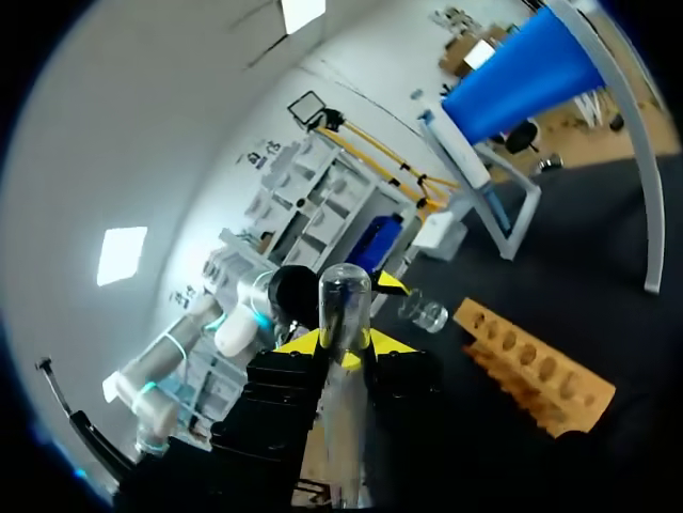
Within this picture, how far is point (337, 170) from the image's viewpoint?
64.46 inches

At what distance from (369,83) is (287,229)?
6.539 feet

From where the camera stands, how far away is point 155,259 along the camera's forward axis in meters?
2.011

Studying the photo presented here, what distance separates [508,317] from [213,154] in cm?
280.4

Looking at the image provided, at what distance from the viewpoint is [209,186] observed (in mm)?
2203

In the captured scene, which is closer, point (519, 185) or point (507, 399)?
point (507, 399)

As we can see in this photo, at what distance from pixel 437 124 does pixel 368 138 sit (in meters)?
1.830

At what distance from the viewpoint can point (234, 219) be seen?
226.4cm

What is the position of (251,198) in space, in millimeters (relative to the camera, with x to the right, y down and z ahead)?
(-1025, -554, 2251)

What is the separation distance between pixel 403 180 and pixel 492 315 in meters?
2.258

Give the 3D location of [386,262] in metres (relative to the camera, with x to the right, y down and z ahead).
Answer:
(0.396, 0.125, 2.159)

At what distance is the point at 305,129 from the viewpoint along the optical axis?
5.128ft

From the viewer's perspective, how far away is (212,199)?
7.294 feet

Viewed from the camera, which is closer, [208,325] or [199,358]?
[208,325]

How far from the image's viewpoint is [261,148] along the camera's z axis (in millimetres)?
2196

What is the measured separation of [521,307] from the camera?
0.815 feet

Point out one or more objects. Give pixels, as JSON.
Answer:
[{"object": "tilted test tube", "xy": [345, 294]}]
